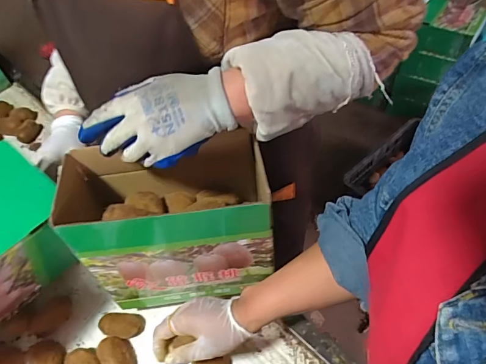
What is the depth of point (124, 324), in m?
0.575
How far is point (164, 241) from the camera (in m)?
0.461
